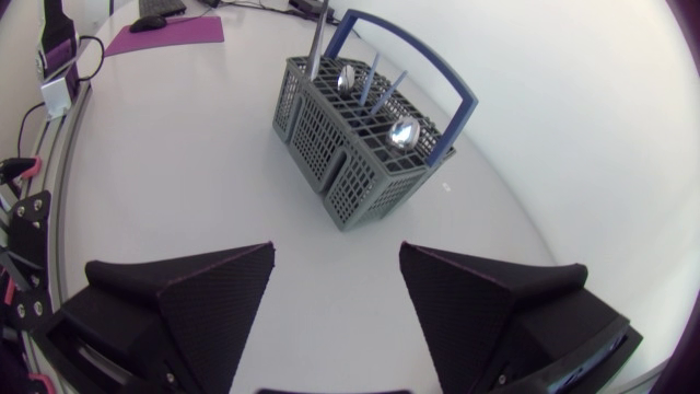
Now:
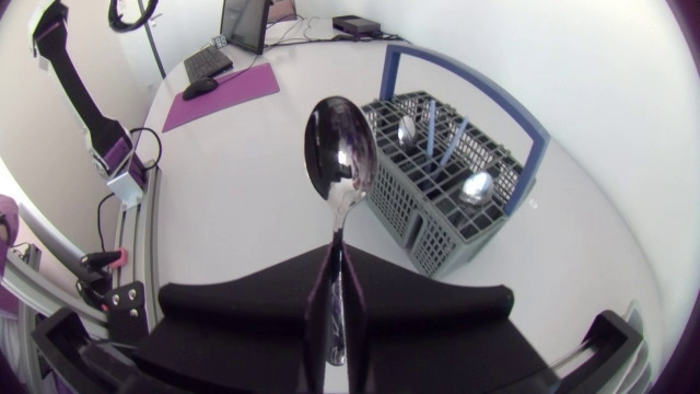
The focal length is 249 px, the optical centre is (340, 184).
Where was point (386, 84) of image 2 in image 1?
[333, 45]
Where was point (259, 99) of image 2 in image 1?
[202, 44]
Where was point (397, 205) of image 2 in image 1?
[321, 144]
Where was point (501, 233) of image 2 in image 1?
[415, 200]
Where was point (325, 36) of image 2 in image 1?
[279, 8]
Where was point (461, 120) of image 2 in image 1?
[390, 86]
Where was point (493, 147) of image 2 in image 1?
[419, 116]
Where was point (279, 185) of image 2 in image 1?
[205, 119]
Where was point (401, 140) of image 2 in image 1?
[339, 87]
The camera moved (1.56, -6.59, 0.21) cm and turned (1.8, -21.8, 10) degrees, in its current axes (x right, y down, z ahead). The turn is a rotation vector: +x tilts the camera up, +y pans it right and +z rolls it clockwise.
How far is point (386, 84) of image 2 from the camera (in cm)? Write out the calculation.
Match in image 1: (333, 45)
Lens distortion: too large to triangulate
Estimated depth ≈ 30.2 cm
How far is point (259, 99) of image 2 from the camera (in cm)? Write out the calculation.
Match in image 1: (202, 44)
Lens distortion: too large to triangulate
Estimated depth ≈ 59.3 cm
